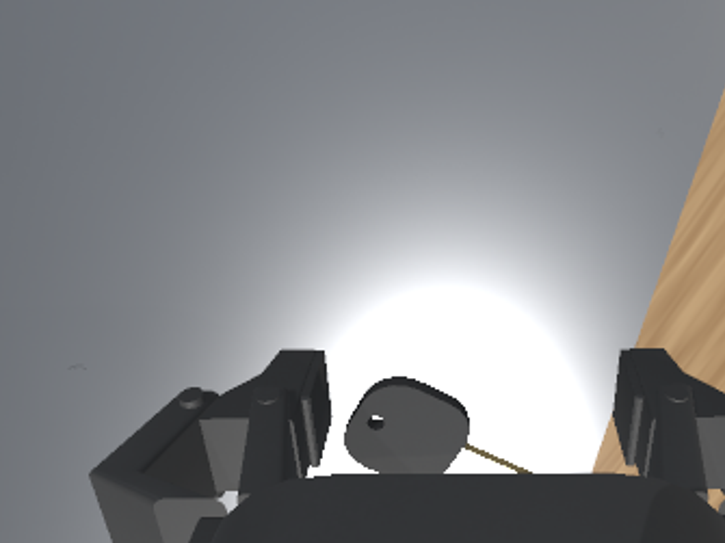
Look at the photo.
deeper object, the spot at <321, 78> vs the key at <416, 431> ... key at <416, 431>
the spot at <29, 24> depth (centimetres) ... 13.2
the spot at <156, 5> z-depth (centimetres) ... 12.7
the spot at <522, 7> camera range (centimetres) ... 11.6
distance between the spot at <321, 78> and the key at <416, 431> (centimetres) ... 8.4
